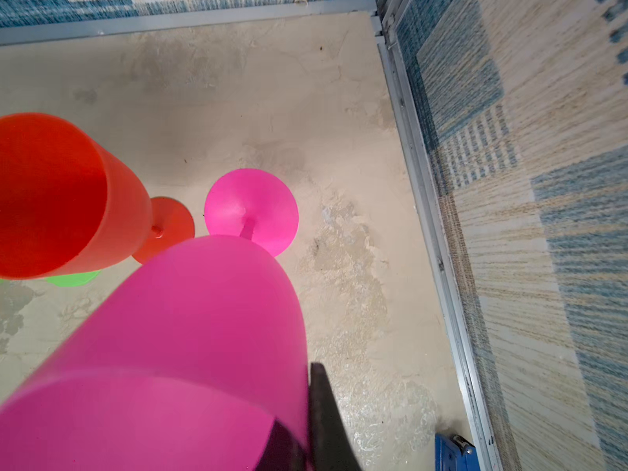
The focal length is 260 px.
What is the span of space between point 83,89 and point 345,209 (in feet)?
1.103

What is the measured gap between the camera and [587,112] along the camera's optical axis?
21.4 centimetres

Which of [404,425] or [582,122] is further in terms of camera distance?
[404,425]

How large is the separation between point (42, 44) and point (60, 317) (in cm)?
29.6

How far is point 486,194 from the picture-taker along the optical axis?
32.3 centimetres

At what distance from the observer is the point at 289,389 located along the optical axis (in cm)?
6.9

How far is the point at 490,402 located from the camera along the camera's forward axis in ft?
1.256

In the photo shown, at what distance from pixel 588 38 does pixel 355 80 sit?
8.78 inches

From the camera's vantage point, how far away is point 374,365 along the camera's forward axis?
1.064ft

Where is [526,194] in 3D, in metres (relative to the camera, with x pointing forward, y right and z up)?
(0.275, 0.215, 0.040)

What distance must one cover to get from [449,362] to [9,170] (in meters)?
0.438

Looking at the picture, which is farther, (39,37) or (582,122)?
(39,37)

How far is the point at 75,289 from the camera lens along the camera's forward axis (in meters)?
0.280

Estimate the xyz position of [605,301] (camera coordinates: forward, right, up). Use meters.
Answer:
(0.227, 0.241, -0.051)

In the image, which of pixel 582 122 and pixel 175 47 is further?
pixel 175 47

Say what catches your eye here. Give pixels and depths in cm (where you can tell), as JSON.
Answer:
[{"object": "pink plastic glass", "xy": [199, 327]}, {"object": "side wall", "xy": [546, 244], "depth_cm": 26.4}]

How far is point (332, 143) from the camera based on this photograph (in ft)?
1.125

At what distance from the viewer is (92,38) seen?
0.309 m
